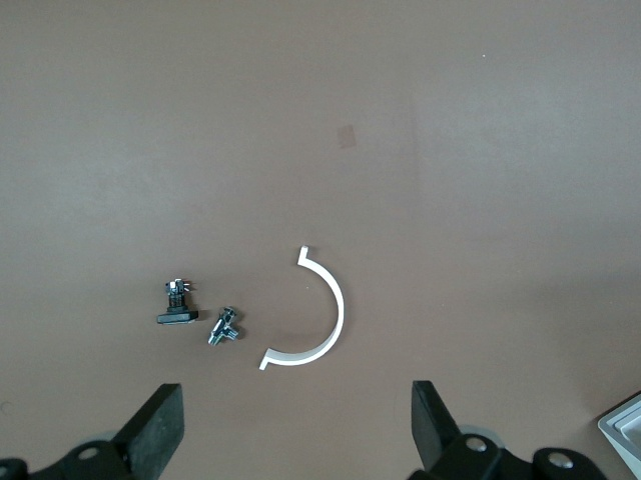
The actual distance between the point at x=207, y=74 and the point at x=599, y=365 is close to 704 mm.
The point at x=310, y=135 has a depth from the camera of 542 mm.
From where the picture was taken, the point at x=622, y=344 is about 560 mm away.
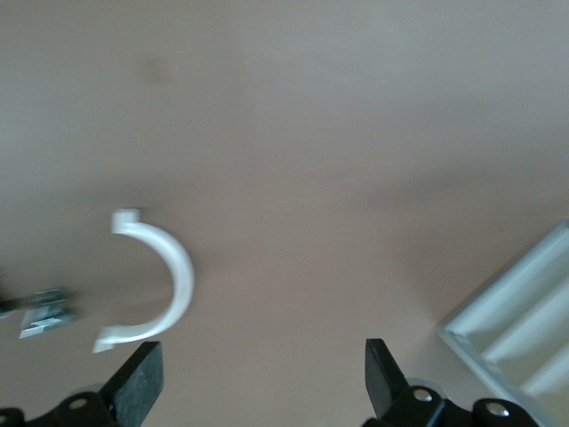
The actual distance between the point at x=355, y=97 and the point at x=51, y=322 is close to 483 mm.
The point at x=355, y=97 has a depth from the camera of 435 mm.
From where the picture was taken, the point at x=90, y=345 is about 469 mm away.
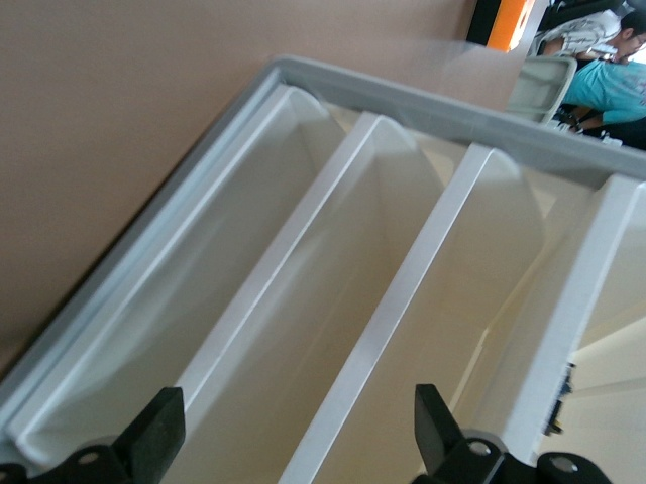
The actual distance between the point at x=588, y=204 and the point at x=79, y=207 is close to 260 mm.
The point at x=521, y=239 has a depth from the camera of 254 mm.
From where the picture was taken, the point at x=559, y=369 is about 158 mm away.
